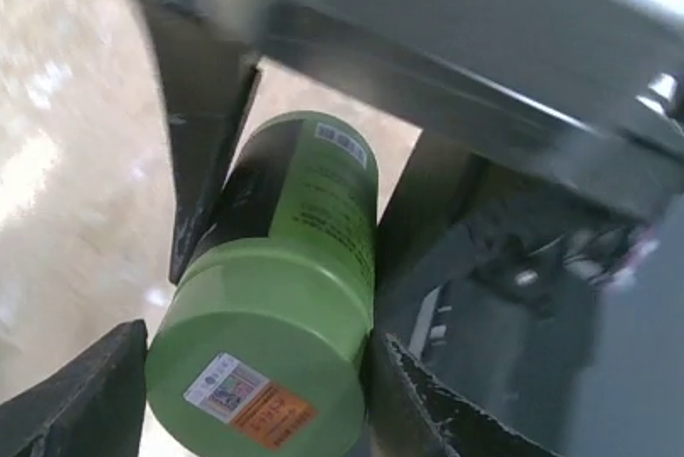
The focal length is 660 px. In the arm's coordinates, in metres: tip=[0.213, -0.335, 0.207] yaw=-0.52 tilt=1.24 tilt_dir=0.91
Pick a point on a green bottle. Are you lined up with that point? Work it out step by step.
Green bottle: pixel (253, 361)
Spot straight below the gripper: (256, 338)
Offset right in the picture ≈ -0.004 m
Offset up in the picture ≈ -0.007 m
Picture right, in the arm's axes = (cos(yaw), sin(yaw)) = (cos(-0.52), sin(-0.52)) = (0.868, -0.497)
Picture up, in the arm's axes = (-sin(yaw), cos(yaw)) = (0.497, 0.868)
Move = offset right · picture right + offset up · picture up = -0.004 · (0.868, -0.497) + (-0.007) · (0.497, 0.868) = (-0.007, -0.004) m
Target = tip + move = (0.213, -0.335) + (-0.007, -0.004) = (0.206, -0.339) m
Distance to move = √((-0.007)² + (-0.004)²) = 0.008 m
Lined up (within 0.02 m)? 0.008 < 0.02, so yes
